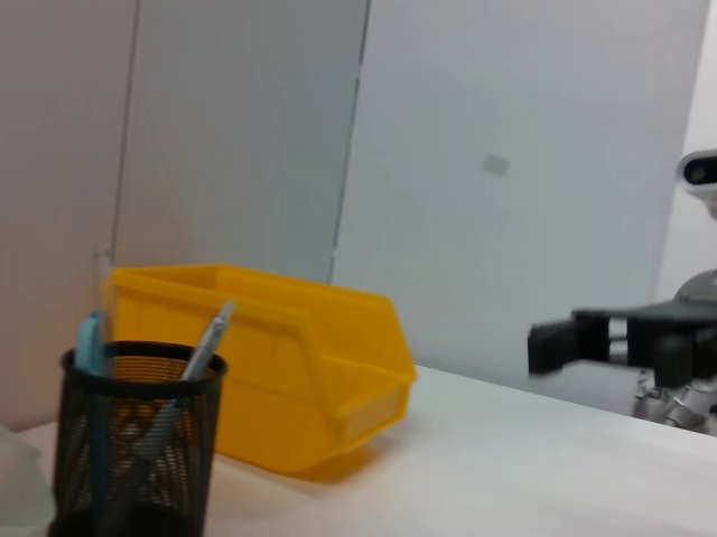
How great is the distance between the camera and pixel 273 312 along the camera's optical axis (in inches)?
18.00

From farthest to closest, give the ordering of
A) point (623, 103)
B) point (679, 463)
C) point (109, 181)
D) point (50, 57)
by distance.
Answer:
point (623, 103) > point (679, 463) > point (109, 181) > point (50, 57)

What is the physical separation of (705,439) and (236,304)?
0.52 m

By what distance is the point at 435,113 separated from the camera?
2.828 feet

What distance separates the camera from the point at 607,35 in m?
0.78

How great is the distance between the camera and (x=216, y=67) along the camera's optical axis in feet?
2.07

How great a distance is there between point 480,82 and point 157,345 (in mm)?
589

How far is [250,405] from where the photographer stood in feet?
1.59

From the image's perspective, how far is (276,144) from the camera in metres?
0.75

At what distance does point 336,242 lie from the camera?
3.022ft

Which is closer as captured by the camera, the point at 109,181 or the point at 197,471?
the point at 197,471

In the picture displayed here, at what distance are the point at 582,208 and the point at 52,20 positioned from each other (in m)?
0.59

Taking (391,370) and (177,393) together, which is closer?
(177,393)

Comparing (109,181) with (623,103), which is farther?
(623,103)

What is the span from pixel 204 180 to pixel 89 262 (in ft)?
0.49

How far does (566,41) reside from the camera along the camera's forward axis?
0.80 meters

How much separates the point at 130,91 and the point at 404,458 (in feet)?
1.19

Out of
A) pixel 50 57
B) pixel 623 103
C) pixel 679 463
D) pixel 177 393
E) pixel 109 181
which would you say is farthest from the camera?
pixel 623 103

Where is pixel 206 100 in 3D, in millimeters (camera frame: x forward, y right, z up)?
(627, -131, 157)

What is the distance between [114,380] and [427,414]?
1.339 feet

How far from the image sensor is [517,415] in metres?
0.70

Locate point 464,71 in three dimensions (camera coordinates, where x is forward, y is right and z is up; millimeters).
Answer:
(846, 140, 248)

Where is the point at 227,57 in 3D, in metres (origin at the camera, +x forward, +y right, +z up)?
(0.643, -0.115, 0.201)
